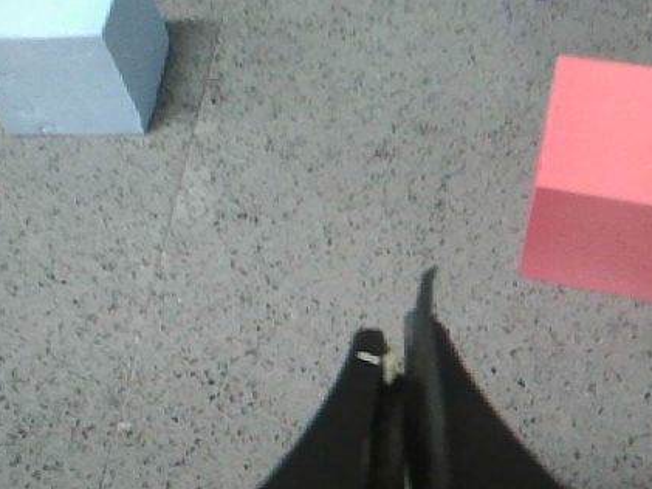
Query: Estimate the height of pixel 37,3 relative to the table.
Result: Approximately 5.8cm.
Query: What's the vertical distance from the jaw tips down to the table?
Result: Approximately 14.1cm.
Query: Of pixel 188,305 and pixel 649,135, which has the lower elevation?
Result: Pixel 188,305.
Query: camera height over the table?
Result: Approximately 25.4cm.
